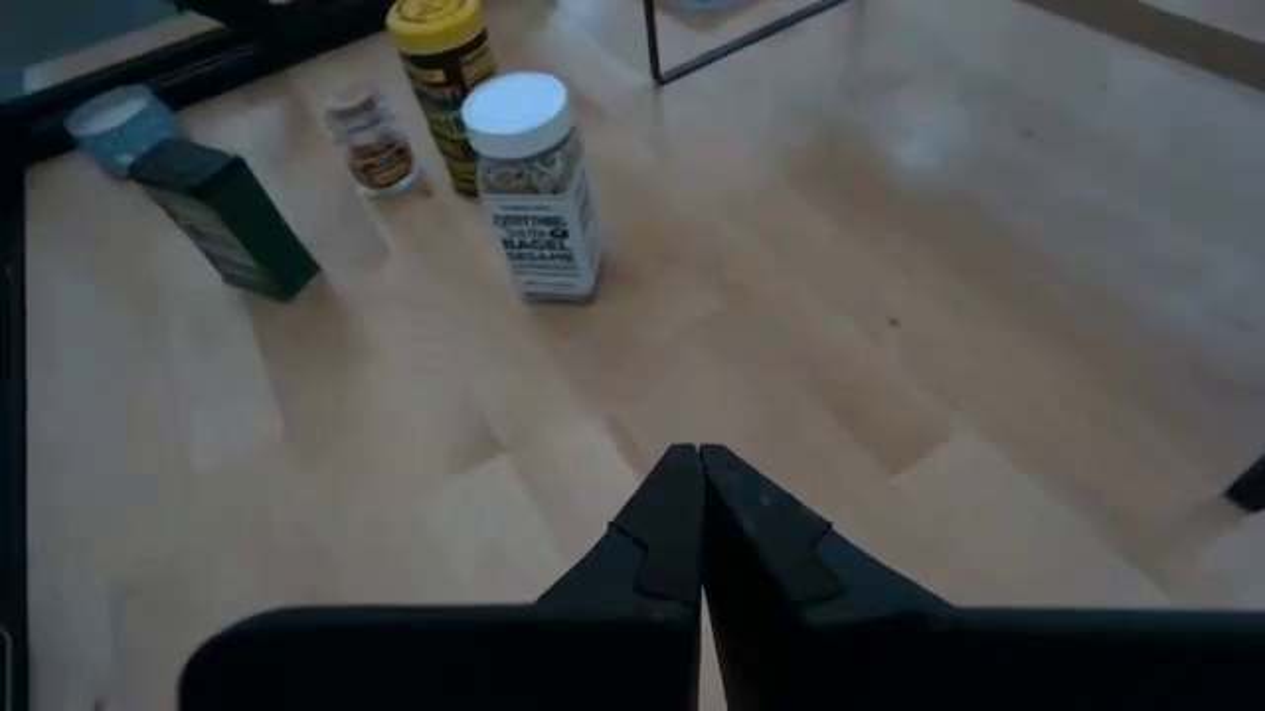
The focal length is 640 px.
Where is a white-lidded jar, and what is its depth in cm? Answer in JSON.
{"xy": [516, 111], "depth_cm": 26.3}
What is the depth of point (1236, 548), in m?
0.233
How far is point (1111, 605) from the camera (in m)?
0.226
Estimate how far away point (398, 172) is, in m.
0.410
